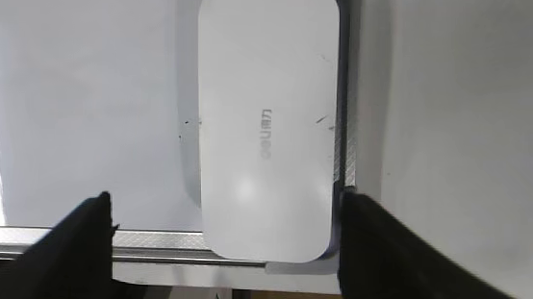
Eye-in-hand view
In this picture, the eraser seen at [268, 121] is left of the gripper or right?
right
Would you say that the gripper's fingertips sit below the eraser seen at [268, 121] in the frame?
yes
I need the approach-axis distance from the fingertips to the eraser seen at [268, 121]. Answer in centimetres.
about 9.4 centimetres
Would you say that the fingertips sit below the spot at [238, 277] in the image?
no
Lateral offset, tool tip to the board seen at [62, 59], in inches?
3.2 inches left
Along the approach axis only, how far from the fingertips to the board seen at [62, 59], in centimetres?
about 14.5 centimetres
